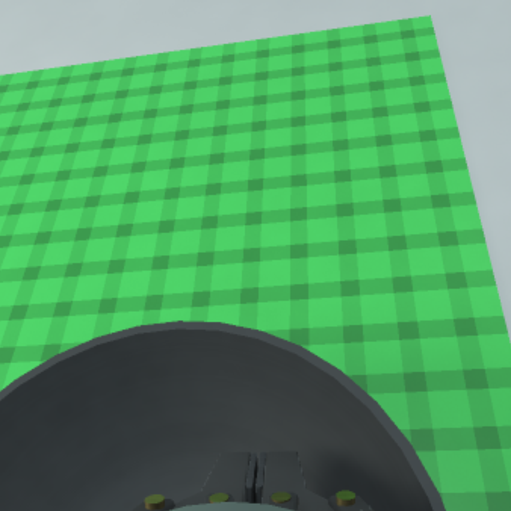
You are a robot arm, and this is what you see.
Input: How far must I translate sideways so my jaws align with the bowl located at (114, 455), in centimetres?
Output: 5.2 centimetres to the left or so.
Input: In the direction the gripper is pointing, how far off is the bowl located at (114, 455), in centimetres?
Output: 2.5 centimetres or so.
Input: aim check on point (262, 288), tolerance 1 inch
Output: nope
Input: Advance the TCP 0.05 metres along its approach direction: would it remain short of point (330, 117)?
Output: yep
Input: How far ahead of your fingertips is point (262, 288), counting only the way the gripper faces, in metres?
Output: Point (262, 288): 0.073 metres.
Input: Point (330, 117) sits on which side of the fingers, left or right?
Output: Easy: right.
